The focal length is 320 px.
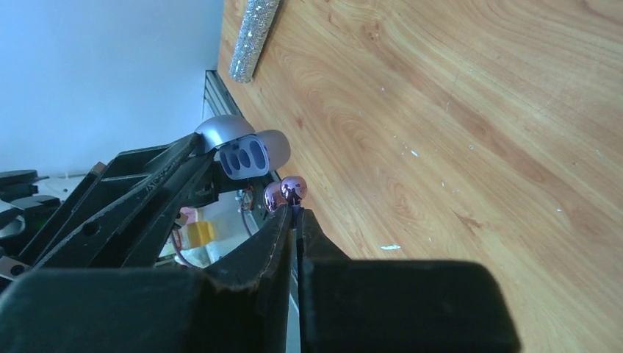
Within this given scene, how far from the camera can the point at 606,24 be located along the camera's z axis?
166mm

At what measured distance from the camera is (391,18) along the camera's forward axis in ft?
0.92

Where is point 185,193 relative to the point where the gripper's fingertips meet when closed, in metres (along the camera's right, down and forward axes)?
(-0.072, -0.006, 0.050)

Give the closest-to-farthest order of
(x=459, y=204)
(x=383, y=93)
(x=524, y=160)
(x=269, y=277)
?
1. (x=269, y=277)
2. (x=524, y=160)
3. (x=459, y=204)
4. (x=383, y=93)

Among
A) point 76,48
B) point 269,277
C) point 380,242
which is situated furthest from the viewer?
point 76,48

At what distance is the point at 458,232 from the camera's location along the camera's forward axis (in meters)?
0.26

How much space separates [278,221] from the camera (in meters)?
0.12

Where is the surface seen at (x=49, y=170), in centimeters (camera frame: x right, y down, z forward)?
(-62.5, -1.1, 75.4)

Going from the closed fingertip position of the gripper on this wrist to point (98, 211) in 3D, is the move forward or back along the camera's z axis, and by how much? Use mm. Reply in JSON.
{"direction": "forward", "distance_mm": 57}

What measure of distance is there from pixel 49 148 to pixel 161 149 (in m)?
0.71

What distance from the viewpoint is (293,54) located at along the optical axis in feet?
1.41

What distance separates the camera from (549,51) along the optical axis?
0.617 feet

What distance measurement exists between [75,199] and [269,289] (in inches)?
8.22

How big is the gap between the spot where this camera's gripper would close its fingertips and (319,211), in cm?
28.7

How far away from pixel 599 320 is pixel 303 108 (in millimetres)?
351

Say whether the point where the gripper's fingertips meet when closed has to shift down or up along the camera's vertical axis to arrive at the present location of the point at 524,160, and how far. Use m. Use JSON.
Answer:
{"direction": "up", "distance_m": 0.027}

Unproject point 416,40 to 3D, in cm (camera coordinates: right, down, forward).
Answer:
(9.1, -11.3, 26.5)

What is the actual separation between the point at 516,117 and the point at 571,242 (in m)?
0.09

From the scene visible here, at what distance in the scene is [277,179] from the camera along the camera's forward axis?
0.53 metres

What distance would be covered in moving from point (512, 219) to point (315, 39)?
28.8 centimetres

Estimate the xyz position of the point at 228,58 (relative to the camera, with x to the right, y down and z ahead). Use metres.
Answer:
(-0.160, -0.234, 0.634)

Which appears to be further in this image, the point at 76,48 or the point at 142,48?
the point at 142,48

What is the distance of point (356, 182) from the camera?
0.36 metres

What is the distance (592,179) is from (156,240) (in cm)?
26.5

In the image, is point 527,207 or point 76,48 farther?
point 76,48

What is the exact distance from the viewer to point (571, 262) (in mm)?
196

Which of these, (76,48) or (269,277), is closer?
(269,277)
